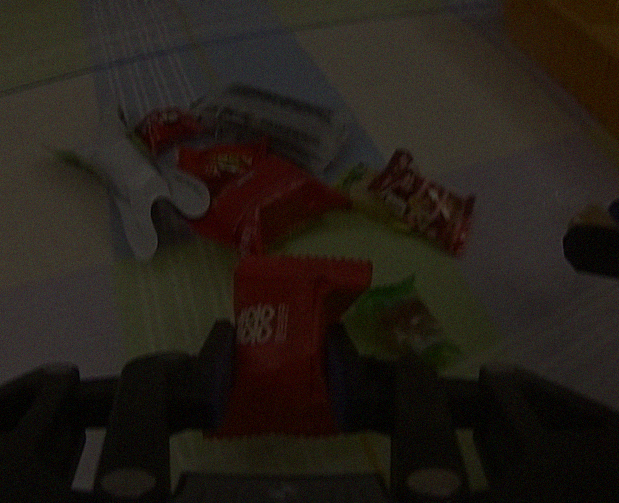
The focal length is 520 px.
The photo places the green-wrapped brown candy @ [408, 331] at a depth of 0.20 metres.
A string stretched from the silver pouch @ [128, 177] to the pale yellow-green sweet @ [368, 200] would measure 0.11 metres.
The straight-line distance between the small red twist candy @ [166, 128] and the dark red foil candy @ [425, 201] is 0.14 metres.
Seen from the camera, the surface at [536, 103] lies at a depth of 0.33 metres.
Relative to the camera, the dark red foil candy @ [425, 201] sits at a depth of 0.24 metres.
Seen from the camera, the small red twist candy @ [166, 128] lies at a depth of 0.27 metres.
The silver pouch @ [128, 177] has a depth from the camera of 0.23 metres.
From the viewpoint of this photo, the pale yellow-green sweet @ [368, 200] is 0.25 metres away.
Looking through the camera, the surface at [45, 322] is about 0.21 metres away.
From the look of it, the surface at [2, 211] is 0.25 metres from the camera.
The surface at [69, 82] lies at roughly 0.32 metres from the camera.
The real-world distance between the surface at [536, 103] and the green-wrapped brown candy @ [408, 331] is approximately 0.22 metres.
